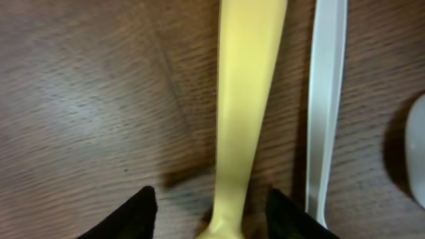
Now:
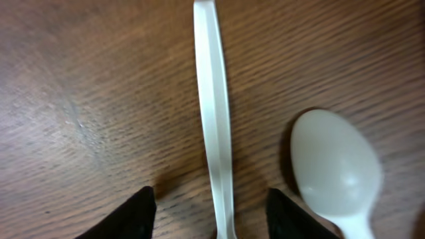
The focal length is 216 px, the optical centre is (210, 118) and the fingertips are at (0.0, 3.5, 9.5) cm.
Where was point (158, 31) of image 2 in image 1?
out of view
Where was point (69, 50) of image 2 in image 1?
[175, 1]
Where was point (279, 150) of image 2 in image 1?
[386, 131]
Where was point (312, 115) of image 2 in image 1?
out of view
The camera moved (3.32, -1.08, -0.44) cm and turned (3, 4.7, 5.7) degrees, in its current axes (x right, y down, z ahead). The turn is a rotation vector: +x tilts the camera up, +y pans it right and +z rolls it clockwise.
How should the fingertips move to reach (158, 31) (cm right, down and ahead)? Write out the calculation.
In image 1: out of view, so can't triangulate
Estimated depth ≈ 8.6 cm
Right of the camera = (x - centre x) × depth / focal length = (158 - 210) × 8.6 / 216 = -2.1 cm
Down from the camera = (y - centre y) × depth / focal length = (31 - 118) × 8.6 / 216 = -3.5 cm
From the fingertips = (right, down, depth) - fingertips = (-2.1, -3.5, 8.6) - (0.0, 3.5, 9.5) = (-2.1, -7.0, -0.9) cm
Would the fingertips close on that exact spot? no
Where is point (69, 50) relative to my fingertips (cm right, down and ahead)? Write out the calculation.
In image 1: (175, 1)
Lens distortion: small
Corrected for the turn = (175, 1) rotated by (-3, -4.7, -5.7) degrees = (147, 18)
Parallax in x = 147 - 69 = 78 px
Pixels from centre = 147 - 210 = -63 px
Depth = (focal length × move right - pixels from centre × move ahead) / parallax = (216 × 3.32 - (-63) × (-0.44)) / 78 = (717.12 - 27.72) / 78 = 689.4 / 78 = 8.8 cm
Right of the camera = (x - centre x) × depth / focal length = (69 - 210) × 8.8 / 216 = -5.7 cm
Down from the camera = (y - centre y) × depth / focal length = (50 - 118) × 8.8 / 216 = -2.8 cm
From the fingertips = (right, down, depth) - fingertips = (-5.7, -2.8, 8.8) - (0.0, 3.5, 9.5) = (-5.7, -6.3, -0.7) cm
Would the fingertips close on that exact spot? no
